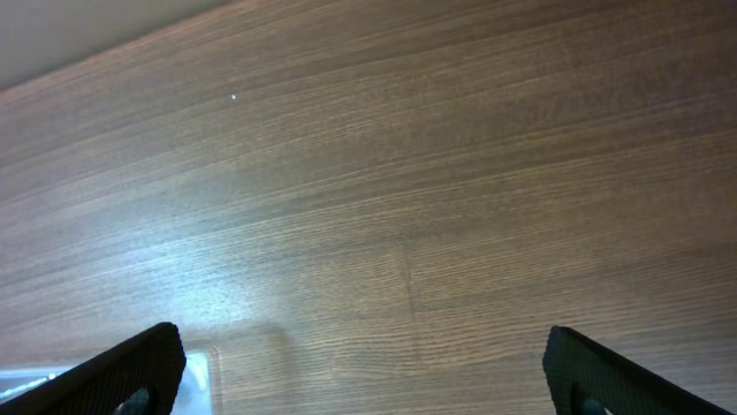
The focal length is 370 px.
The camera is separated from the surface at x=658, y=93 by 29.1 cm.
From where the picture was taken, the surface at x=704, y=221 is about 27.2 cm away.
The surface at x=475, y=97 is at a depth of 32.0 cm.
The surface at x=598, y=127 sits 29.6 cm from the camera.
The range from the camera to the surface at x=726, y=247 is 26.7 cm.
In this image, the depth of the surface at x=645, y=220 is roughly 28.0 cm.
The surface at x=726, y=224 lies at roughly 26.9 cm from the camera.
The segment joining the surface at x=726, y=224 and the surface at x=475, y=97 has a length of 20.5 cm.
